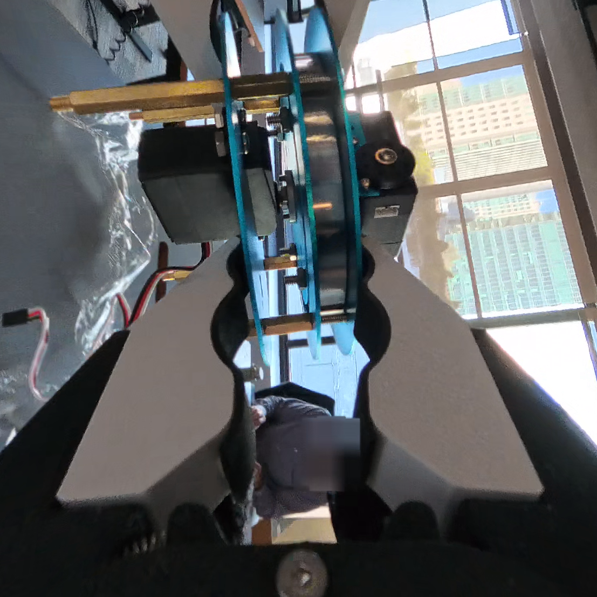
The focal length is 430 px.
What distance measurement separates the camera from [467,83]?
3.905 metres

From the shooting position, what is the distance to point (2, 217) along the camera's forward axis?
31.9cm

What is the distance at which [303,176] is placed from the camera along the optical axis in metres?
0.113

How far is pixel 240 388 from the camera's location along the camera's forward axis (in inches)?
3.17

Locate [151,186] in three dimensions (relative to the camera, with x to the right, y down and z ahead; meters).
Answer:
(-0.044, -0.035, 0.131)

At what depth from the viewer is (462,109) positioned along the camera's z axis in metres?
3.855

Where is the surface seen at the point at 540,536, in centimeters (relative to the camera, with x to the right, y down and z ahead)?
(3.2, 3.1, 5.9)

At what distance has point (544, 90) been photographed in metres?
3.514

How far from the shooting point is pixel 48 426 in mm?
75

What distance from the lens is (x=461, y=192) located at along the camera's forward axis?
3.678 meters

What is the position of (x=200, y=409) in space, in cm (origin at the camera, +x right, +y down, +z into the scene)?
(-1.7, 1.9, 7.7)

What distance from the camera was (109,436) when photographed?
0.073 metres
